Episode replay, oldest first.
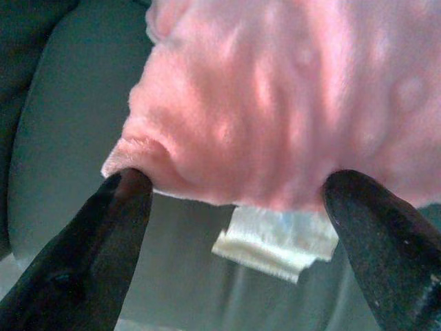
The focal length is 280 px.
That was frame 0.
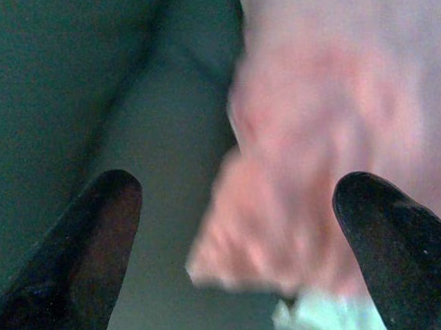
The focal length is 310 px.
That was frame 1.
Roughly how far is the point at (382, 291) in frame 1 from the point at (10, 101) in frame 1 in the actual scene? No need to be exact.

~20 centimetres

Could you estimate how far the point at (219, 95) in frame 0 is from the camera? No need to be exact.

~9 centimetres

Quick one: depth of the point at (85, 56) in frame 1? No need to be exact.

~21 centimetres

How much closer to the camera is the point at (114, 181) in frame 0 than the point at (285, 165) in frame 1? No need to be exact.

5 centimetres

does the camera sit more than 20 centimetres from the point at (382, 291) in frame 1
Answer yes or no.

no

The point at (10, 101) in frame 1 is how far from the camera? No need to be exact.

~17 centimetres

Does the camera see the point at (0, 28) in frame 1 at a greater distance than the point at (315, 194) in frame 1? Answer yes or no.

yes

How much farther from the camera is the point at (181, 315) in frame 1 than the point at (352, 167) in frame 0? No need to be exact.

9 centimetres

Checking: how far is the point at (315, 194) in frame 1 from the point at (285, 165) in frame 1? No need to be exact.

~2 centimetres

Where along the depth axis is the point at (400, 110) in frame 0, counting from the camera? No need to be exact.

~9 centimetres

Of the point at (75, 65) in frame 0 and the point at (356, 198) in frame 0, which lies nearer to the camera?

the point at (356, 198) in frame 0

